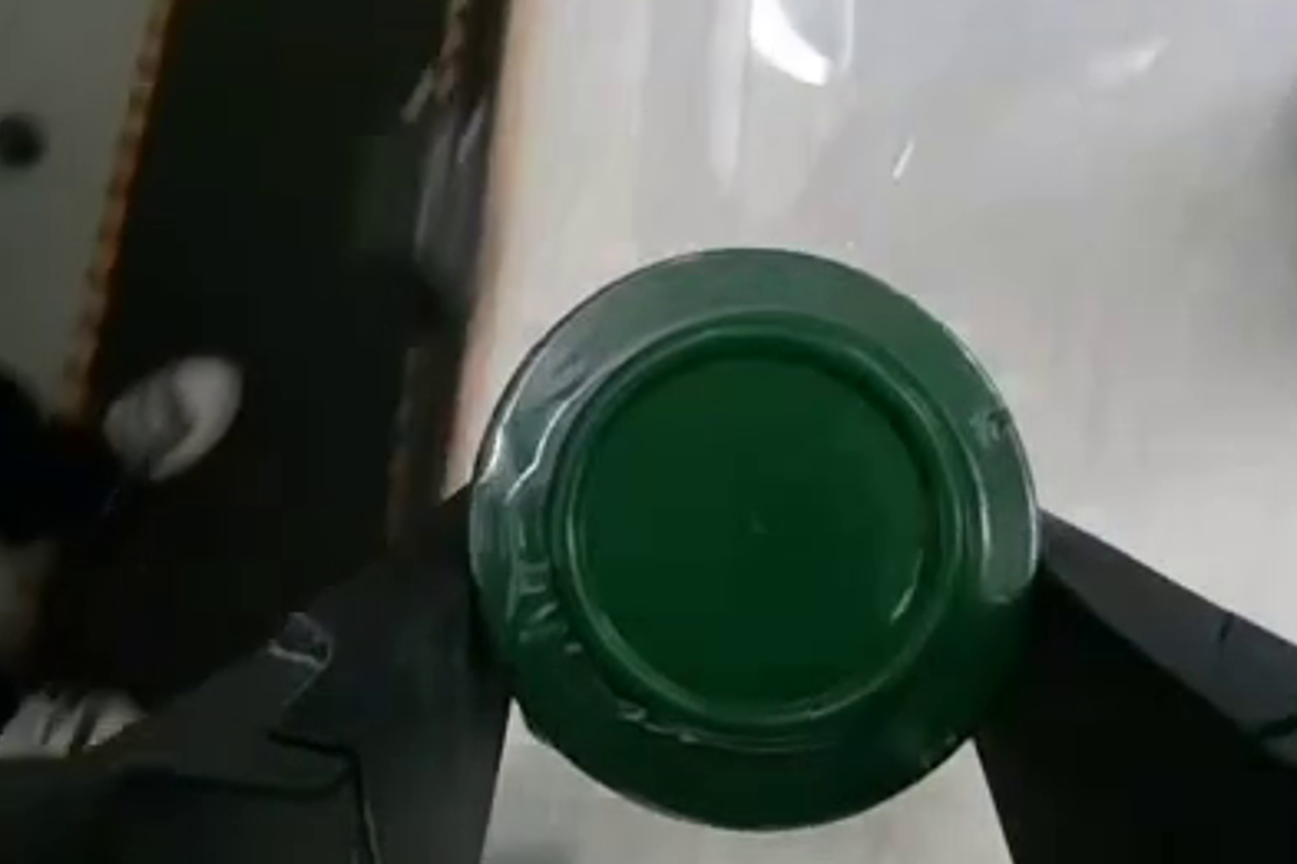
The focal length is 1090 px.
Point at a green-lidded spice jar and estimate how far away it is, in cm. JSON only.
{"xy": [749, 534], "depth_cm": 8.4}
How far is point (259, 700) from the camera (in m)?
0.06
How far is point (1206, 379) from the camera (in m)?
0.34
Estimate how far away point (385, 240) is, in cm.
33.9
